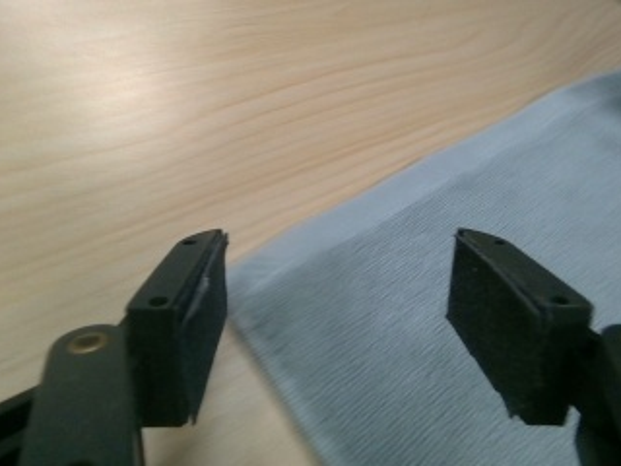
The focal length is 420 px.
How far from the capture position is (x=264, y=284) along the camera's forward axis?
143 mm

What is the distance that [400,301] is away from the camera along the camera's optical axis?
15.1 cm

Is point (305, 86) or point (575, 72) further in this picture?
point (575, 72)

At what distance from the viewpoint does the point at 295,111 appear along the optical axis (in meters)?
0.20

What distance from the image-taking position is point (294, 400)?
0.12 m

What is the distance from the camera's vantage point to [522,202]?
0.20 m

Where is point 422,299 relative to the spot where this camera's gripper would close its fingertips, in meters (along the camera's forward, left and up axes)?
(0.039, -0.034, -0.017)

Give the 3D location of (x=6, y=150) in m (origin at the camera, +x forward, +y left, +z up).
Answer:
(0.145, 0.108, 0.029)

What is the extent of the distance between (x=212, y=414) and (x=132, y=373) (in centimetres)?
6.0

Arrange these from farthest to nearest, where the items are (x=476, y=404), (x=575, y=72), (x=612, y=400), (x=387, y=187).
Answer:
(x=575, y=72) > (x=387, y=187) > (x=476, y=404) > (x=612, y=400)

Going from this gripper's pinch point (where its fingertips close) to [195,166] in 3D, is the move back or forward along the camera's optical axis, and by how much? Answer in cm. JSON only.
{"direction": "forward", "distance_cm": 5.1}

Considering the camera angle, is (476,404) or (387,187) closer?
(476,404)

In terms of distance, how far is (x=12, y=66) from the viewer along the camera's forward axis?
0.17m

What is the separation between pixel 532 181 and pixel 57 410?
0.724 feet

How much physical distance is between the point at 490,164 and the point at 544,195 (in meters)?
0.03

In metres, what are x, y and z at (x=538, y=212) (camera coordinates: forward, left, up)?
(0.198, -0.106, 0.010)

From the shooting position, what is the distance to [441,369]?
5.42 inches

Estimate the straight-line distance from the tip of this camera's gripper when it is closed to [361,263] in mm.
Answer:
46

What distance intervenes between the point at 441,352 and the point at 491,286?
0.216ft

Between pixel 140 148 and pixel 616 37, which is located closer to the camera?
pixel 140 148

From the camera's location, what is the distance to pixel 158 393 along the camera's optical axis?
0.07m

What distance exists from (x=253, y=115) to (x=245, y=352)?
11.0 centimetres

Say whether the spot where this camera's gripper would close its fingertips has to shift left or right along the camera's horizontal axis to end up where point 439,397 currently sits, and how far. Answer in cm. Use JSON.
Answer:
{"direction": "right", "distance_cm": 3.4}

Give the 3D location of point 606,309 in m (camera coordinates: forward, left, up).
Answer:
(0.171, -0.118, -0.031)

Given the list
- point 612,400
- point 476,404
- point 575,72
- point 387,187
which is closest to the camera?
point 612,400

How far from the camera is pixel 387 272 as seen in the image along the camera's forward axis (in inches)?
6.21

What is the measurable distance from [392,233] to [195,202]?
0.255 feet
